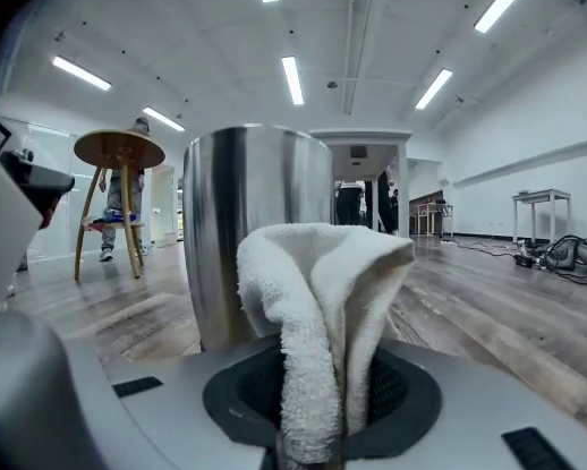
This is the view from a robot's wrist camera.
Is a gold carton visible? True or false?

false

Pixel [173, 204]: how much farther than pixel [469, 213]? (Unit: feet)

6.9 feet

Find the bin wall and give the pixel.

[236, 219]

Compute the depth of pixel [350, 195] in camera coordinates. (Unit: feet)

7.6 feet

